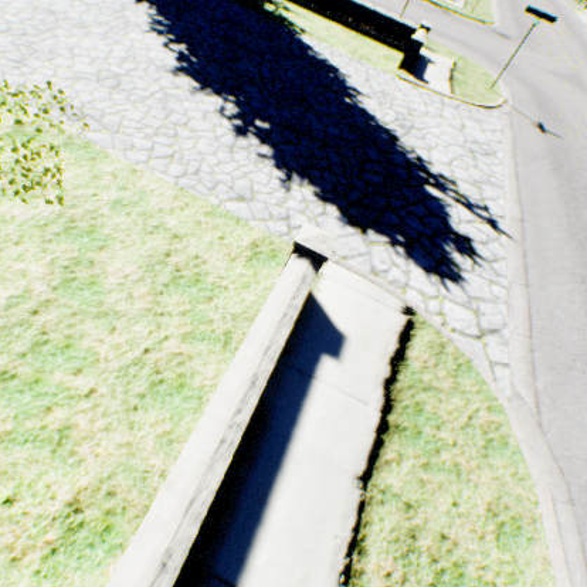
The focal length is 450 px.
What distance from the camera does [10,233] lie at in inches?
198

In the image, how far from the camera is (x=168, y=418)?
4.29 m

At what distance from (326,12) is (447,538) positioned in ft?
57.3

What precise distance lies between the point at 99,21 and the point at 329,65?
6.25 m

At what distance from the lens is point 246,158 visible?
802cm

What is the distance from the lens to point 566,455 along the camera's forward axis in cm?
589

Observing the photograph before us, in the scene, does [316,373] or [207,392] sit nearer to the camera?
[207,392]

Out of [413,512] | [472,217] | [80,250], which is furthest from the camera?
[472,217]

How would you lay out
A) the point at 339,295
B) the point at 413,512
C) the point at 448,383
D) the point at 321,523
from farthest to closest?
1. the point at 339,295
2. the point at 448,383
3. the point at 413,512
4. the point at 321,523

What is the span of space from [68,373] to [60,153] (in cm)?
374

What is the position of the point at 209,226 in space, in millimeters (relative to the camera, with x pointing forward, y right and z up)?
(6410, -1245, 973)

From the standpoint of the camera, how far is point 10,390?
3892mm

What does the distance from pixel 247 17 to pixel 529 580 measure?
14.7m

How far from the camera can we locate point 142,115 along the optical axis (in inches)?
306

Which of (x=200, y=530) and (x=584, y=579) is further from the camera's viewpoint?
(x=584, y=579)

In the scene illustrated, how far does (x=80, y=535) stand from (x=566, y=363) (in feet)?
22.4

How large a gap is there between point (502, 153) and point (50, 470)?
500 inches

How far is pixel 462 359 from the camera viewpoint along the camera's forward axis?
6276mm

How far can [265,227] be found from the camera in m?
6.86

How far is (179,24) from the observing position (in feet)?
37.1

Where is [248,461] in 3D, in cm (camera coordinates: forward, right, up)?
(422, -44, -156)

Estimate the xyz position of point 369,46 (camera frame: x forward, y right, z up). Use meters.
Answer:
(15.72, 2.50, 8.49)

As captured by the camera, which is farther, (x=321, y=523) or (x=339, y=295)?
(x=339, y=295)
